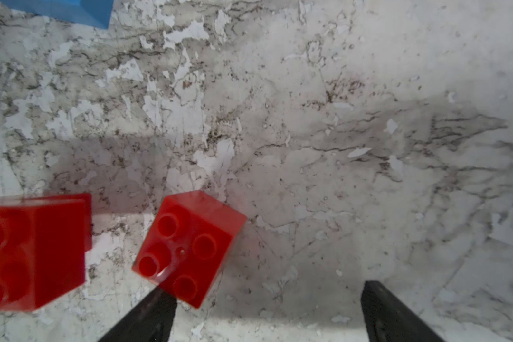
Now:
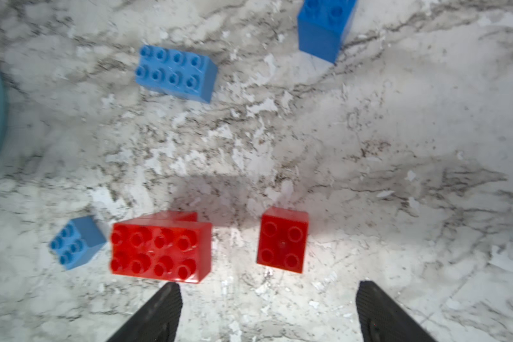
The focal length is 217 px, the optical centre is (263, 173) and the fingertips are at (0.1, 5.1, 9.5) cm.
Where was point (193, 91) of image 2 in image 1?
out of view
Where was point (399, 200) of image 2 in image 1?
[377, 160]
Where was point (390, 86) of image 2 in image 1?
[362, 5]
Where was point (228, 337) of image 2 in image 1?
out of view
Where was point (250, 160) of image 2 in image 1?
[170, 112]
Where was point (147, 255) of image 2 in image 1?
out of view
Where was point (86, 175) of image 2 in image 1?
out of view
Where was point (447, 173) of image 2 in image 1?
[436, 121]
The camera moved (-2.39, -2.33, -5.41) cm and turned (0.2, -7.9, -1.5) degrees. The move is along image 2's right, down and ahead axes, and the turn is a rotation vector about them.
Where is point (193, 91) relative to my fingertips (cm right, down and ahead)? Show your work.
Match in image 1: out of view, so can't triangulate
Depth by eye ≈ 17.7 cm
Right of the camera ≈ -5.7 cm
Down from the camera ≈ -6.2 cm
From the fingertips = (right, down, depth) − fingertips = (-5.7, -6.2, 17.7) − (0.1, 5.1, 9.5) = (-5.8, -11.3, 8.2) cm
Would the fingertips close on that exact spot? no
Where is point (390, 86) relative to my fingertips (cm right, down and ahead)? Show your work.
Match in image 1: (362, 5)
Lens distortion: small
Without the rotation = (362, 5) rotated by (-0.2, 7.9, 1.5) degrees = (405, -4)
Shift in y = -4 − 86 = -90 px
Pixels from centre = -4 − 173 = -177 px
Depth = (focal length × move down − pixels from centre × move ahead) ÷ shift = (217 × (-2.33) − (-177) × (-5.41)) ÷ (-90) = (-505.61 − 957.57) ÷ (-90) = -1463.18 ÷ (-90) = 16.3 cm
Right of the camera ≈ 9.6 cm
Down from the camera ≈ -6.0 cm
From the fingertips = (right, down, depth) − fingertips = (9.6, -6.0, 16.3) − (0.1, 5.1, 9.5) = (9.5, -11.1, 6.8) cm
Would the fingertips close on that exact spot? no
